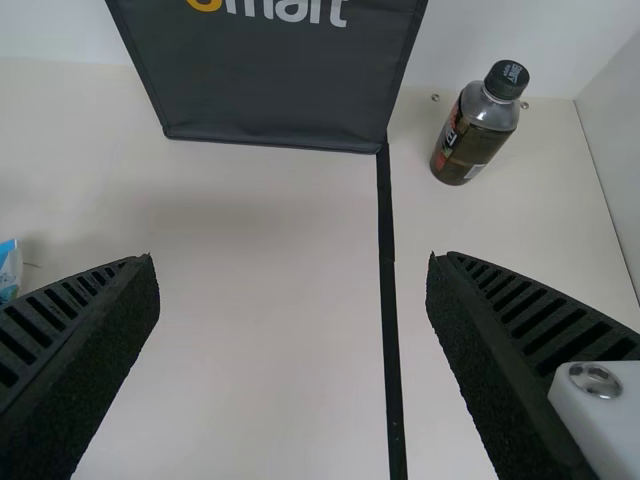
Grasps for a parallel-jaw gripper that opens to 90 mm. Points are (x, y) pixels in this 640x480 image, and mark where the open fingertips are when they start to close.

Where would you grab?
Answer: [[461, 85], [536, 102]]

